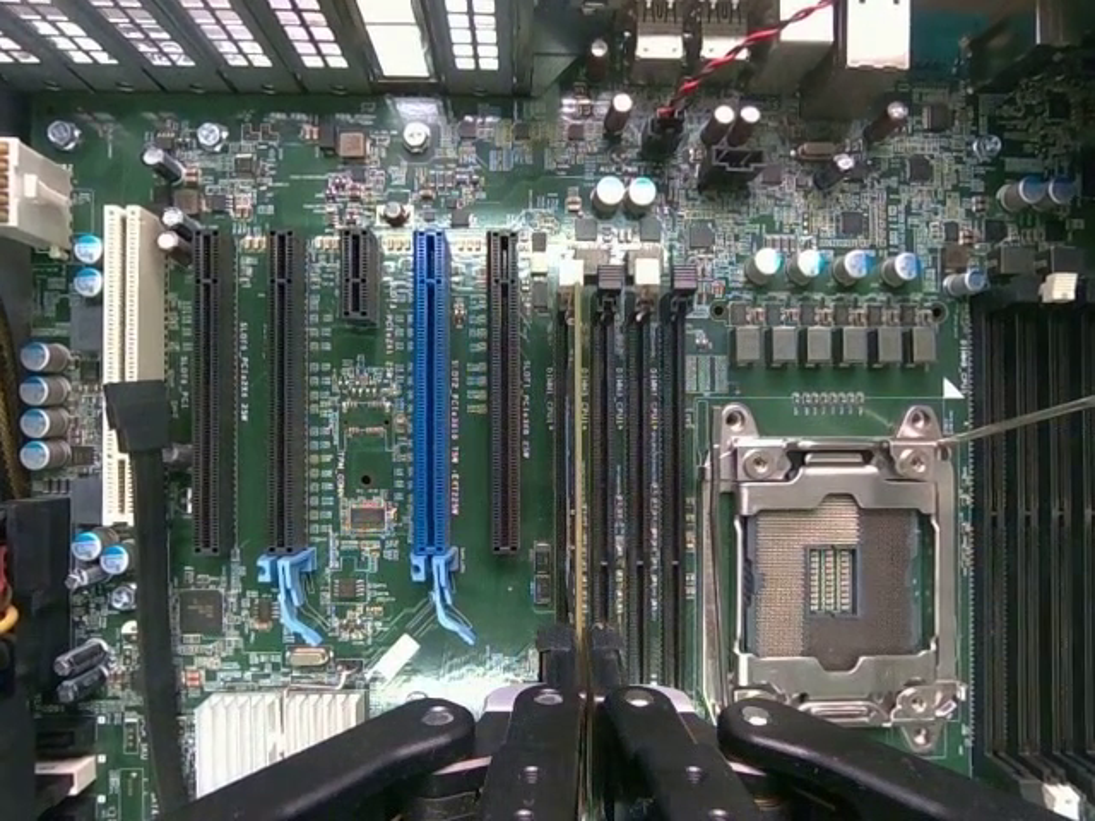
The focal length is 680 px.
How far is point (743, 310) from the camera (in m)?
0.20
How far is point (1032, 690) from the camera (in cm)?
19.7
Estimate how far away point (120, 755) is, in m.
0.19
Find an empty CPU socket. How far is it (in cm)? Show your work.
Pixel: (837, 565)
Edge pixels: (733, 582), (955, 572)
Size in pixels = √((955 - 733)² + (582 - 572)²) = 222 px
Actual size ≈ 6.8 cm
Distance = focal length · actual size / size in pixels = 680 · 6.8 / 222 = 20.8 cm
